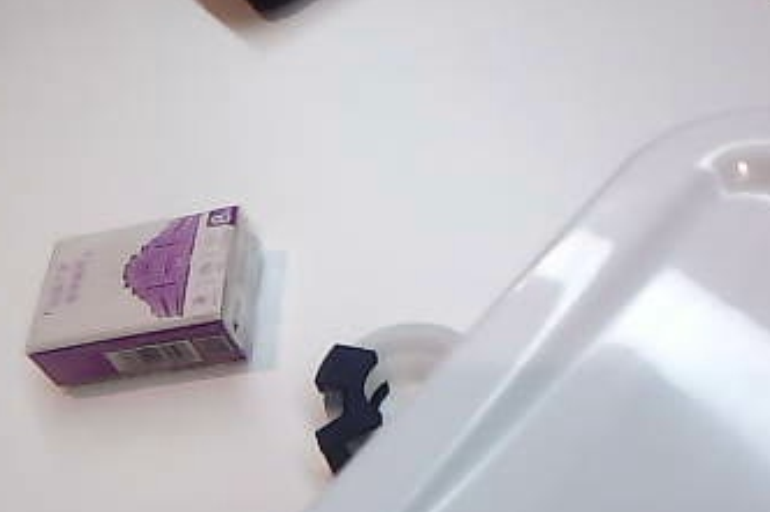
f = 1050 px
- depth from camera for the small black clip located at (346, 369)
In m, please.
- approximately 0.314 meters
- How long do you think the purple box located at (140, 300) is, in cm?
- approximately 7.8 centimeters
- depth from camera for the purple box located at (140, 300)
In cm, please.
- approximately 35.1 centimeters
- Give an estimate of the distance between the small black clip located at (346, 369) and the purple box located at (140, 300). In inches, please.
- approximately 3.1 inches
